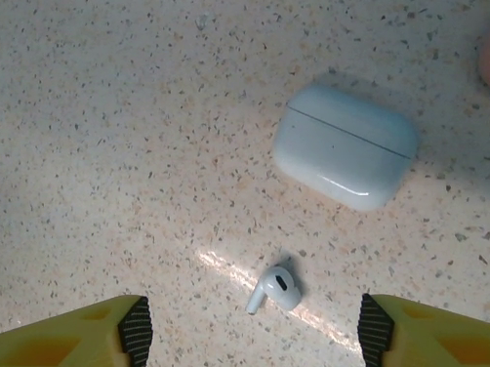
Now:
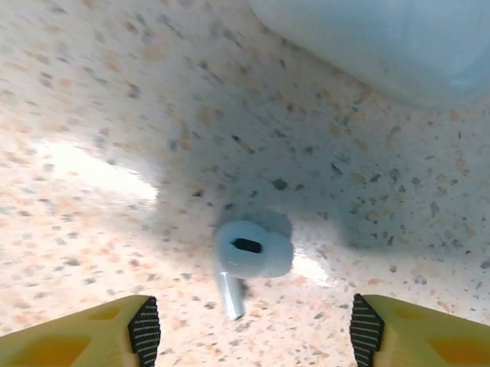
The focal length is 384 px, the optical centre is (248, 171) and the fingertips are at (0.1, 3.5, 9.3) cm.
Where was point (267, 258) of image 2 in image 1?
[286, 296]
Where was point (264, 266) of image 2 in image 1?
[282, 298]
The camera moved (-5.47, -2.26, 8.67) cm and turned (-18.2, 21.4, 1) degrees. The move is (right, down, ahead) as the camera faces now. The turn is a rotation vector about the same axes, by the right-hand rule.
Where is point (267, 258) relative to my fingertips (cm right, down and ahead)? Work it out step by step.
Match in image 1: (286, 296)
Lens distortion: small
Corrected for the turn = (286, 296) rotated by (18.2, -21.4, -1) degrees = (141, 171)
Disparity in x = 141 − 267 = -126 px
Pixels from centre = 141 − 248 = -107 px
Depth = (focal length × move right − pixels from centre × move ahead) / disparity = (384 × (-5.47) − (-107) × 8.67) / (-126) = (-2100.48 − (-927.69)) / (-126) = -1172.79 / (-126) = 9.3 cm
Right of the camera = (x − centre x) × depth / focal length = (267 − 248) × 9.3 / 384 = 0.5 cm
Down from the camera = (y − centre y) × depth / focal length = (258 − 171) × 9.3 / 384 = 2.1 cm
From the fingertips = (right, down, depth) − fingertips = (0.5, 2.1, 9.3) − (0.1, 3.5, 9.3) = (0.4, -1.4, 0.0) cm
Between the fingers? maybe
